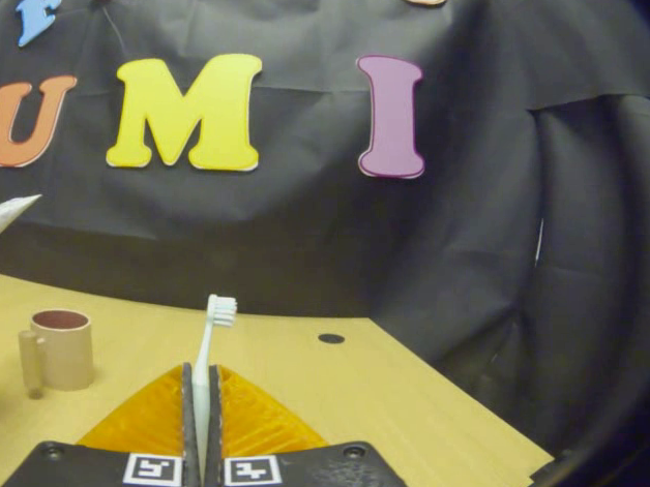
- Give me the depth of the spot at pixel (238, 212). Measure in centimetres.
- Maybe 67.0 centimetres.
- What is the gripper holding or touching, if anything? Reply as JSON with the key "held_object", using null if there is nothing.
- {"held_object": "toothbrush"}
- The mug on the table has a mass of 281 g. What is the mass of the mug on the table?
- 281 g
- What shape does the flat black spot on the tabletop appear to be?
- It appears to be an oval.
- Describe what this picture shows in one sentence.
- A gripper with orange fingers holds a white toothbrush over a light wooden table with a mug on it, in front of a black backdrop decorated with colorful letters.
